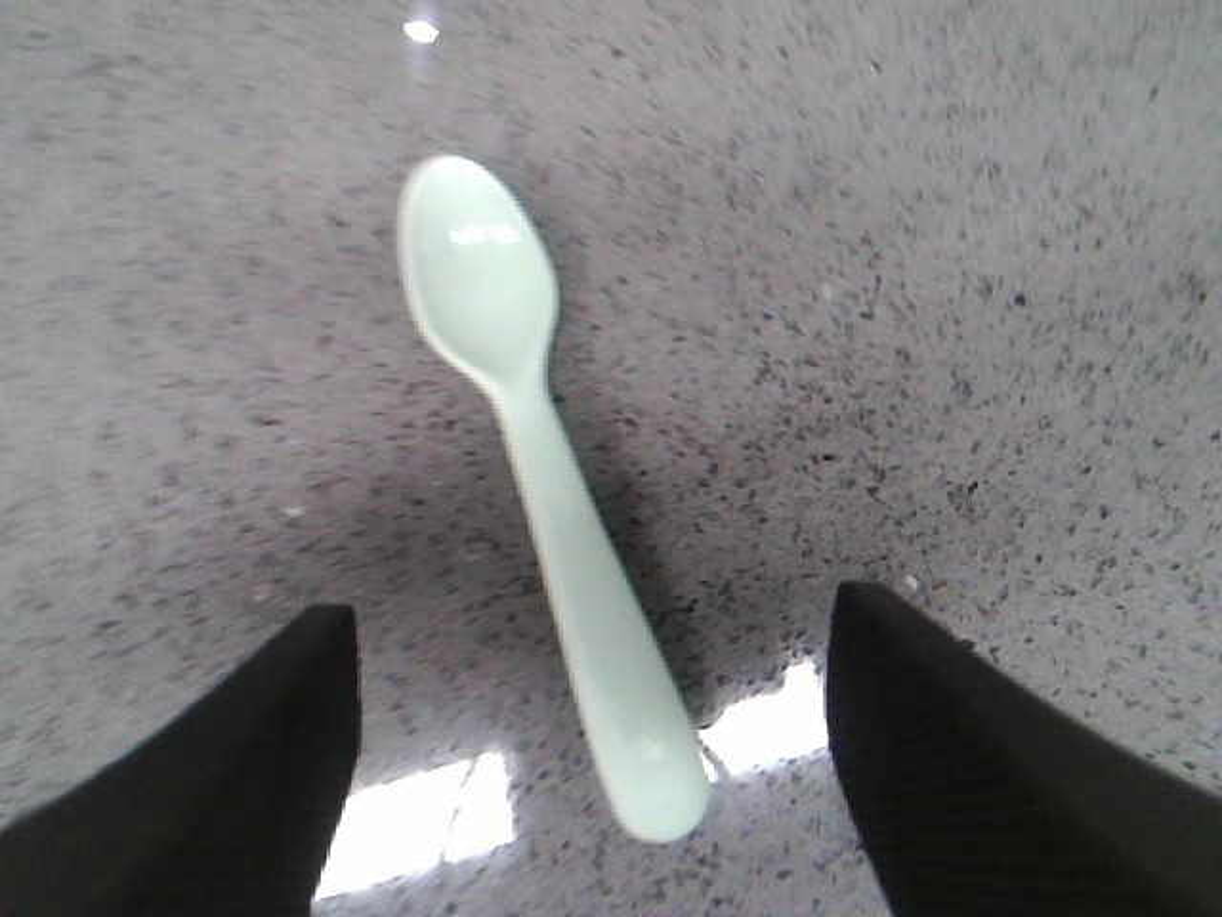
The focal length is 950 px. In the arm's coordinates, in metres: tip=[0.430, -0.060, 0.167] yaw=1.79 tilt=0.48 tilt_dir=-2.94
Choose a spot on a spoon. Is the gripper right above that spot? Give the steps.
Spoon: pixel (545, 490)
Where the gripper would land: (575, 592)
Error right in the picture ≈ -0.007 m
Error up in the picture ≈ 0.022 m
Picture right, in the arm's axes = (cos(yaw), sin(yaw)) = (cos(1.79), sin(1.79)) = (-0.217, 0.976)
Picture up, in the arm's axes = (-sin(yaw), cos(yaw)) = (-0.976, -0.217)
Move = error right · picture right + error up · picture up = -0.007 · (-0.217, 0.976) + 0.022 · (-0.976, -0.217) = (-0.020, -0.012) m
Goal = tip + move = (0.430, -0.060) + (-0.020, -0.012) = (0.410, -0.072) m
Length of the move = √((-0.020)² + (-0.012)²) = 0.023 m
Lined up (within 0.02 m)? 0.023 ≥ 0.02, so no
